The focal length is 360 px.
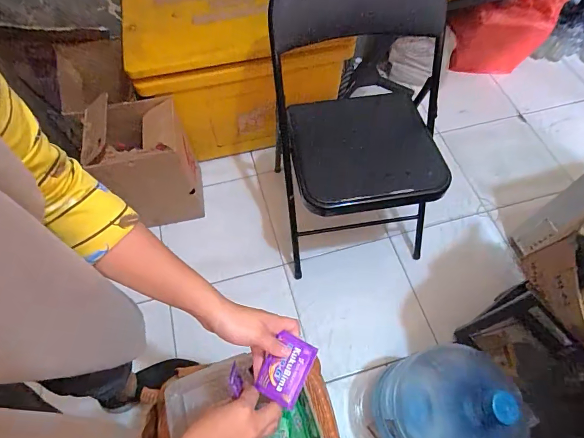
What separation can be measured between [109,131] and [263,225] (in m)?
0.597

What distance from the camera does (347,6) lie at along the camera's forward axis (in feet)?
3.301

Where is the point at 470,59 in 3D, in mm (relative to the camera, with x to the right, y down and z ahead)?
(764, -682, 1551)

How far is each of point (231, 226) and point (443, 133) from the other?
958 millimetres

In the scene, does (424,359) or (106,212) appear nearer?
(106,212)

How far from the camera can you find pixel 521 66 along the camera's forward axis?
169.2 centimetres

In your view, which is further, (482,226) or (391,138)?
(482,226)

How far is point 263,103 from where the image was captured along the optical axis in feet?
4.111

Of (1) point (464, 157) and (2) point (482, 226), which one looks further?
(1) point (464, 157)

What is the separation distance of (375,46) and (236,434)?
157.9 centimetres

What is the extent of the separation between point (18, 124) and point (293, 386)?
0.384m

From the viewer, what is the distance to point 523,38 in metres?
1.422

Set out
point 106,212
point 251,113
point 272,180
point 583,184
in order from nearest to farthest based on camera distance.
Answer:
1. point 106,212
2. point 583,184
3. point 251,113
4. point 272,180

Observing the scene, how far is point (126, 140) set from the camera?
1.127 meters

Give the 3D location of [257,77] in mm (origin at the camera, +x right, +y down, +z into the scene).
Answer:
(-109, -455, 1165)

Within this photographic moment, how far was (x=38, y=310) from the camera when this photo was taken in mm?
285

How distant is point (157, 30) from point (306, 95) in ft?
1.829

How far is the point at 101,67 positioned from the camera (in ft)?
4.165

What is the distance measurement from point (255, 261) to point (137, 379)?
506 mm

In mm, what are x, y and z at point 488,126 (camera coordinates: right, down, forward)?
(833, -392, 1535)

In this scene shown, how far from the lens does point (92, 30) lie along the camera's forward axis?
46.65 inches

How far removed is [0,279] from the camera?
0.777 ft

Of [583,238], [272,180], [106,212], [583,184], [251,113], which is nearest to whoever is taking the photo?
[106,212]
